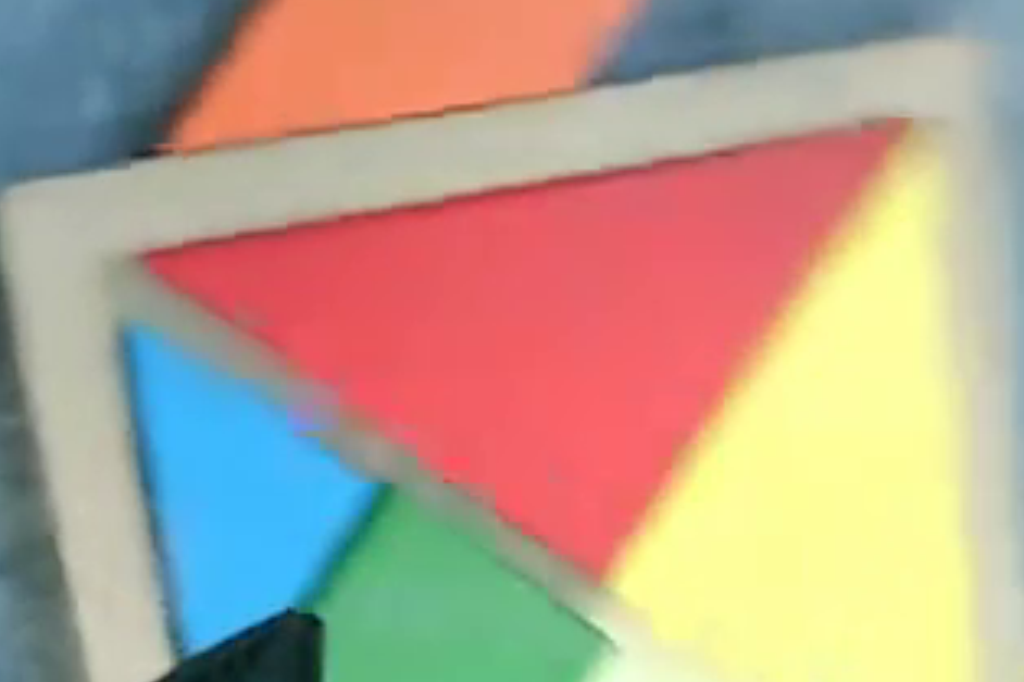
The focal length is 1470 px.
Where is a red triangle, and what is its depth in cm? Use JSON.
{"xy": [546, 337], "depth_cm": 17.5}
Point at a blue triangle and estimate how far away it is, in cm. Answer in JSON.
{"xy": [256, 507], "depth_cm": 16.9}
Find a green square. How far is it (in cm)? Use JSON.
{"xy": [461, 657], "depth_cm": 17.7}
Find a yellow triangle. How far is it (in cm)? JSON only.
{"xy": [800, 556], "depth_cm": 18.7}
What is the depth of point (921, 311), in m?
0.188
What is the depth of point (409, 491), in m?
0.174
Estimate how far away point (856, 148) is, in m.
0.183
